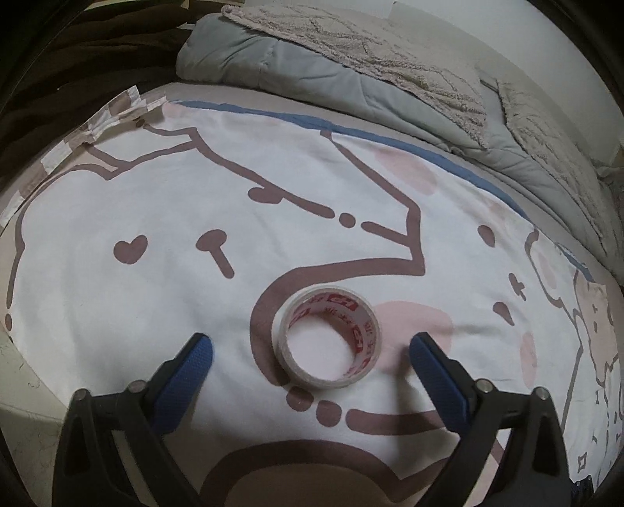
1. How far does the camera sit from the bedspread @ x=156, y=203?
14.7 cm
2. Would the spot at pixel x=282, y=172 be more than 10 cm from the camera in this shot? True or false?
True
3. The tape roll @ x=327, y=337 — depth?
11.6 cm
